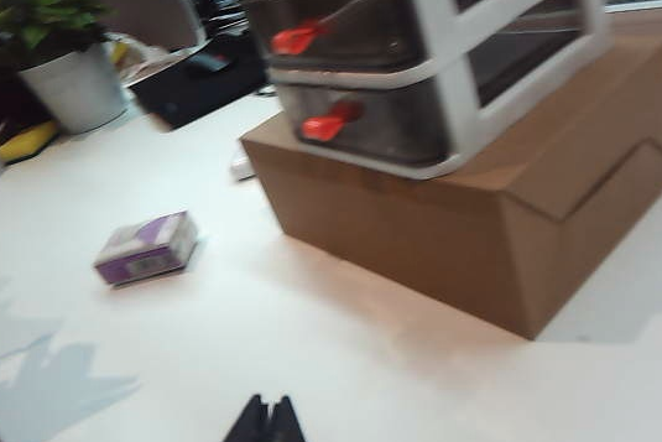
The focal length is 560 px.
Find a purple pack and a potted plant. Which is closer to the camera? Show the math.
Purple pack: at (147, 247), depth ≈ 46.4 cm
Potted plant: at (60, 53), depth ≈ 93.5 cm
Comparison: 46.4 < 93.5
Closer to the camera: purple pack
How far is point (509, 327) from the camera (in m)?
0.300
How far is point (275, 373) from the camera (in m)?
0.336
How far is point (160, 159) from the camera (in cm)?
75.5
